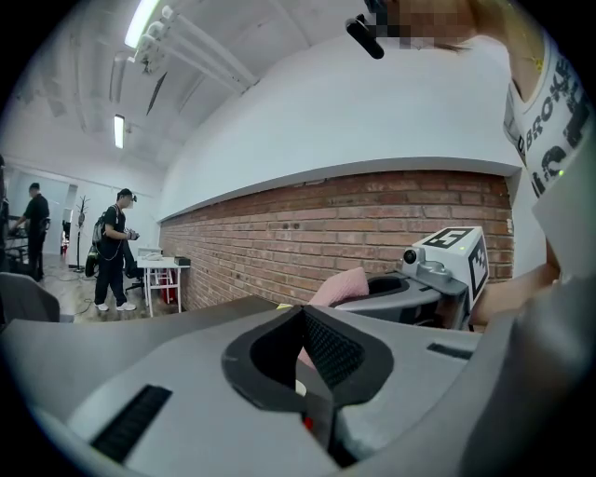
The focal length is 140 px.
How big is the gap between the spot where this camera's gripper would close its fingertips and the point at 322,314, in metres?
0.019

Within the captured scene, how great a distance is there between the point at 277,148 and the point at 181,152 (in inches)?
129.25

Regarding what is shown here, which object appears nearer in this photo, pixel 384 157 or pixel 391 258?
pixel 384 157

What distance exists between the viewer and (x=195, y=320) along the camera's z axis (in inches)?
17.52

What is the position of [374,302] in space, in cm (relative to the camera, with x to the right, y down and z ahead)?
(6.3, 5.6, 10.5)

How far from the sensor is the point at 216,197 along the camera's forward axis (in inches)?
40.26

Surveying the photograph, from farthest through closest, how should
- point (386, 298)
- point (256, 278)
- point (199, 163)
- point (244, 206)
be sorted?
point (199, 163), point (244, 206), point (256, 278), point (386, 298)

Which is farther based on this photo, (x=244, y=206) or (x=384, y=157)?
(x=244, y=206)

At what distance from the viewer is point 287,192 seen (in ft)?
2.634

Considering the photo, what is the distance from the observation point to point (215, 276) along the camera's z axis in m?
1.122

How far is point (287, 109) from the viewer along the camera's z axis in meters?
0.716

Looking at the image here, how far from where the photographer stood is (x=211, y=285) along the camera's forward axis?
114.9cm

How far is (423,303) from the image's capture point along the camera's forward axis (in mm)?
90

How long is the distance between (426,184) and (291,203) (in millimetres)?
670

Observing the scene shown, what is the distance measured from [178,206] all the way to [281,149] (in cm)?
187.5

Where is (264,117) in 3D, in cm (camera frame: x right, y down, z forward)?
(-25.3, -85.3, 81.6)

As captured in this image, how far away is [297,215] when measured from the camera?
75.2 centimetres

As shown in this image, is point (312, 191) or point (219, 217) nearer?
point (312, 191)

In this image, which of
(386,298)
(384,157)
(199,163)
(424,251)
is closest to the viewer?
(386,298)

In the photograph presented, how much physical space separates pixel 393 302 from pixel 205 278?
5.151 feet

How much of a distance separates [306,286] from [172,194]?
2.836 meters

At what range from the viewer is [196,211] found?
1.496 m

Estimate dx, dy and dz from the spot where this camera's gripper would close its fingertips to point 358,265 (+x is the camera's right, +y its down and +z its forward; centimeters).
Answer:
(24.2, 7.0, 46.8)

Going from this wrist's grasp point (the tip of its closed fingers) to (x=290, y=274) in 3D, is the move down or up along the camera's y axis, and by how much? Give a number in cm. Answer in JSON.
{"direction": "down", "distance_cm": 15.0}

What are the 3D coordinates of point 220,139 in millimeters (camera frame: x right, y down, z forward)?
(-817, -996, 1155)

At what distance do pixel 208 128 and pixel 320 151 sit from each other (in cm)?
206.8

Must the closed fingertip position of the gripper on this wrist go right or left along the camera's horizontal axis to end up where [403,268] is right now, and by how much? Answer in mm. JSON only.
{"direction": "right", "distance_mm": 122}
